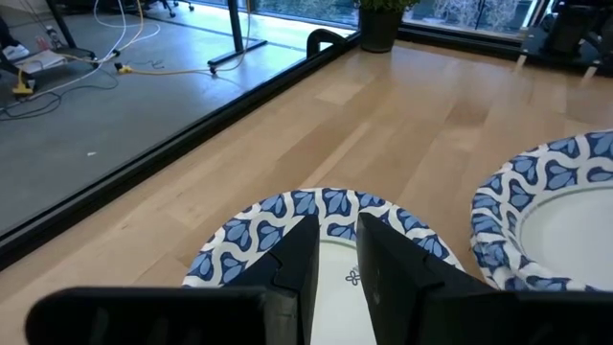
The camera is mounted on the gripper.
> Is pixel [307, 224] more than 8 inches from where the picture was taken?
no
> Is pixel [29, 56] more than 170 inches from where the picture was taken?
no
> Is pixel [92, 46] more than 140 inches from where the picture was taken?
no
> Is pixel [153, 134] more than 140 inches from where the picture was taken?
no
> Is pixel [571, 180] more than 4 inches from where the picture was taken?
yes
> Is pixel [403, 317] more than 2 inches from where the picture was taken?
yes
